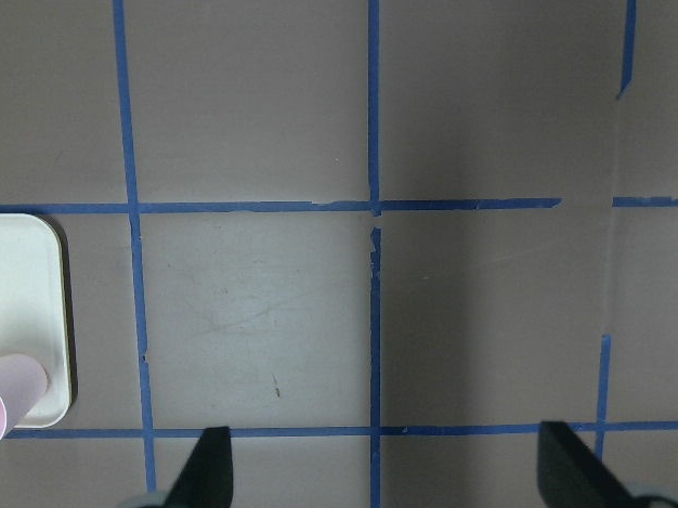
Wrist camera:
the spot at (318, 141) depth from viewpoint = 19.3 in
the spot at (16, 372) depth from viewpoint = 19.1 in
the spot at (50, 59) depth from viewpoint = 18.8 in
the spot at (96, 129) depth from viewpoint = 19.2 in
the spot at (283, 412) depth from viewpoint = 21.0 in
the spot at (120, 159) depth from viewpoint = 19.4 in
